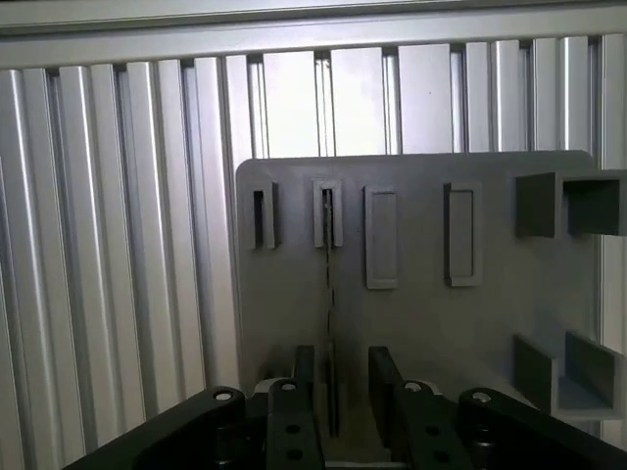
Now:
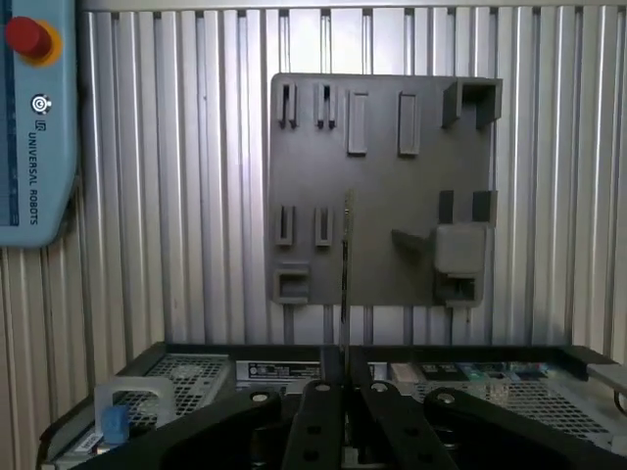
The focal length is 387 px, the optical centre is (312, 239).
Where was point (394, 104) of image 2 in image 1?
[437, 203]
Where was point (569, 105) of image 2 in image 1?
out of view
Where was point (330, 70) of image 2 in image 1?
[333, 146]
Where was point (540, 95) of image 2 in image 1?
out of view
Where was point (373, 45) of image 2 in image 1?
[401, 105]
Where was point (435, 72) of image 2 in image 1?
[502, 145]
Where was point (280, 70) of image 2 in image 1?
[254, 148]
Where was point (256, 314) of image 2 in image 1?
out of view
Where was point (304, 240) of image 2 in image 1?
hidden
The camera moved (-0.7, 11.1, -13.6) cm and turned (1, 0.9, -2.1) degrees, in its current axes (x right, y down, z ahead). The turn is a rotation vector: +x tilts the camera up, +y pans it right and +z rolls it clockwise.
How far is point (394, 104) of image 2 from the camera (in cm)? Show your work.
In image 1: (437, 203)
Lens distortion: small
Corrected for the turn = (437, 203) rotated by (-1, -0.9, 2.1) degrees = (431, 214)
Disparity in y = 214 - 104 = 110 px
Pixels from centre = 214 - 239 = -25 px
Depth = (focal length · move down - pixels from centre · move ahead) / disparity = (387 · 11.1 - (-25) · (-13.6)) / 110 = (4295.7 - 340) / 110 = 3955.7 / 110 = 36.0 cm
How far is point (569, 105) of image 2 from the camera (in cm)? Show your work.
In image 1: out of view, so can't triangulate
Estimated depth ≈ 36.8 cm
